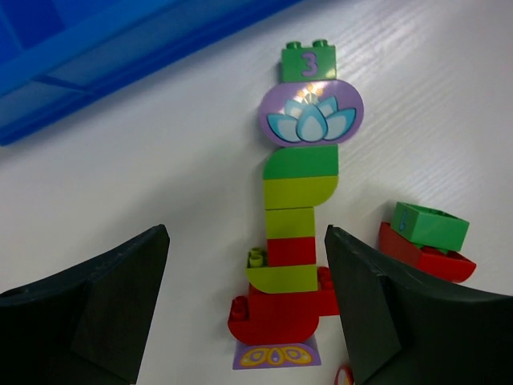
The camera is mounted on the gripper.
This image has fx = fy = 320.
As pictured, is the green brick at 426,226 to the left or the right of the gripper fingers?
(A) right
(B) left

A

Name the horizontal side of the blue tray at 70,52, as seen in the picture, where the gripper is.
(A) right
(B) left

A

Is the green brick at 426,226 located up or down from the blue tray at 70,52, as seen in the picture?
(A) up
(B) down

B

